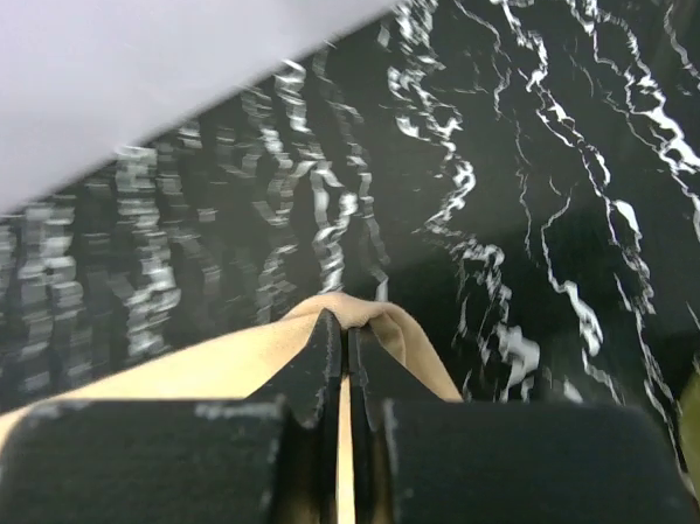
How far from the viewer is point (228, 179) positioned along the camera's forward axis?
0.48 meters

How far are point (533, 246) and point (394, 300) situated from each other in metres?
0.12

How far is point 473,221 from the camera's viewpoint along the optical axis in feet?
1.24

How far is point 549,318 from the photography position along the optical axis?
0.34 m

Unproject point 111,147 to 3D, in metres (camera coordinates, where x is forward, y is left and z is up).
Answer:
(0.545, 0.286, 0.137)

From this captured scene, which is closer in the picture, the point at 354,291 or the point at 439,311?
the point at 439,311

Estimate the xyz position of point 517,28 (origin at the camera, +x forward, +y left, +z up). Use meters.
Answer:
(0.405, -0.149, 0.209)

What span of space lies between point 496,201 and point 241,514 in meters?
0.38

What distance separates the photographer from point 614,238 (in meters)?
0.34

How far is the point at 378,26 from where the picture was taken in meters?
0.46

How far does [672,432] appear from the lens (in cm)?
29.8

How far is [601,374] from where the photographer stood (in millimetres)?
321

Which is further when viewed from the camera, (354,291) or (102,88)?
(102,88)

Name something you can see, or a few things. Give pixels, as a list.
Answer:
- cloth (194,369)

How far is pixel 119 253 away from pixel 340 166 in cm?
27.6

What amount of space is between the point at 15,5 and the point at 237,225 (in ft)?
0.82

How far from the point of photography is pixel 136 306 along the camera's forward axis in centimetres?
49.0

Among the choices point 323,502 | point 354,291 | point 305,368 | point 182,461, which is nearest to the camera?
point 182,461
